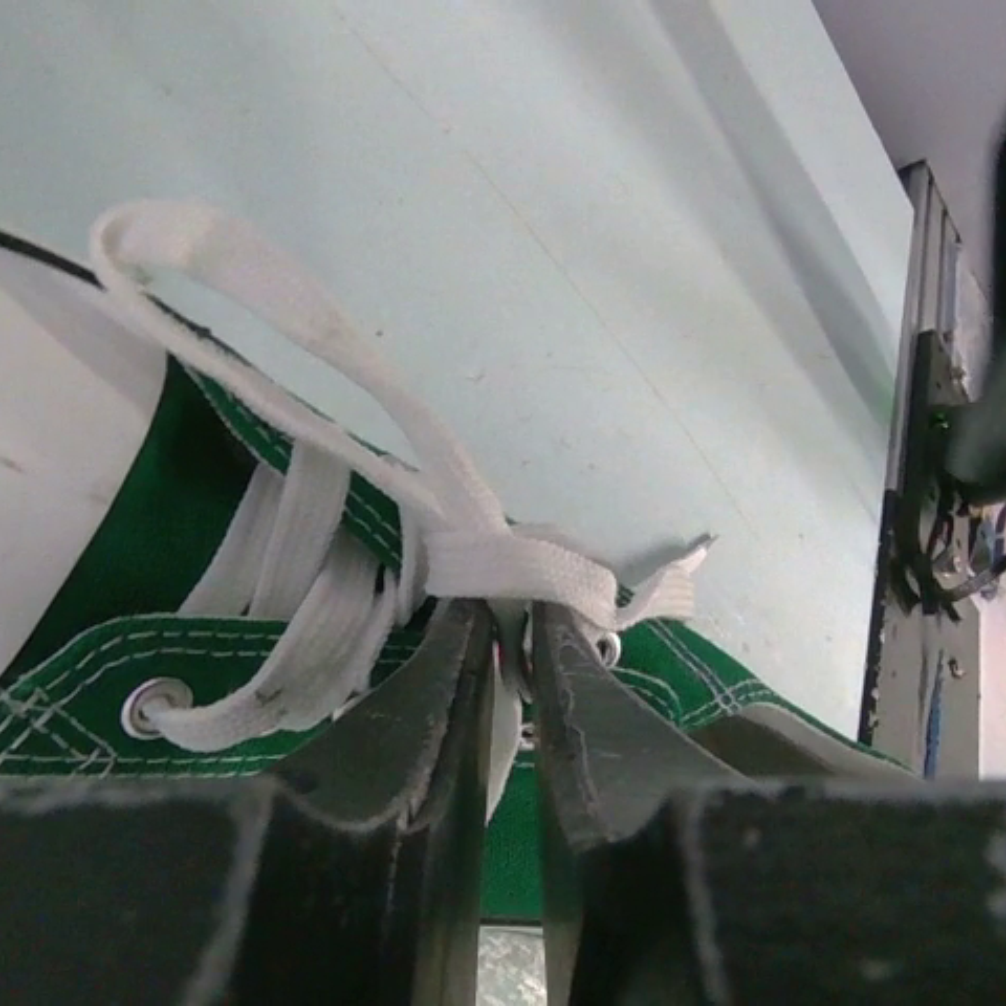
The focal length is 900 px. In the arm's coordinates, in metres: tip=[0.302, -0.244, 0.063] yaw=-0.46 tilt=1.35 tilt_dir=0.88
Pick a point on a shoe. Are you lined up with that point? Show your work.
Shoe: at (15, 545)
Spot straight below the gripper: (300, 660)
Gap right in the image ≈ -0.068 m
Gap up in the image ≈ 0.001 m
Image right, in the arm's axes = (cos(yaw), sin(yaw)) = (cos(-0.46), sin(-0.46)) = (0.896, -0.444)
Image up, in the arm's axes = (-sin(yaw), cos(yaw)) = (0.444, 0.896)
Move = gap right * image right + gap up * image up = -0.068 * (0.896, -0.444) + 0.001 * (0.444, 0.896) = (-0.060, 0.031) m
Goal = tip + move = (0.302, -0.244) + (-0.060, 0.031) = (0.242, -0.213) m
Distance to move = sqrt((-0.060)^2 + 0.031^2) = 0.068 m
Lined up (within 0.02 m)? 0.068 >= 0.02, so no
